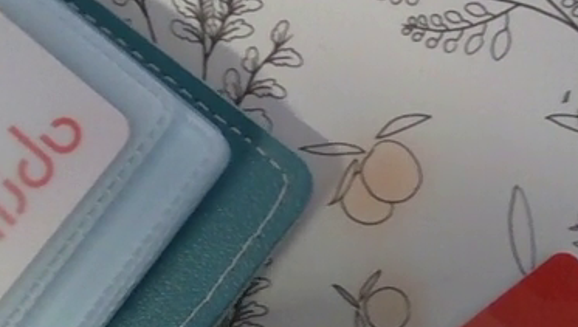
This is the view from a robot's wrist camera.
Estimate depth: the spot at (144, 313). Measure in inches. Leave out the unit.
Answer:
3.7
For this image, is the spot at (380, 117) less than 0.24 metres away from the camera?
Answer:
yes
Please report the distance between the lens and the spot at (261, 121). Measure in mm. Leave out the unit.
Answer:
101
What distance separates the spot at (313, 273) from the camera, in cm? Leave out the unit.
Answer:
10.0
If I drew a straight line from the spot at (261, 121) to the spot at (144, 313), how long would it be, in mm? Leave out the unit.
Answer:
32
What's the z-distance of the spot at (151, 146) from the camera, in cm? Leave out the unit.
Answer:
8.8
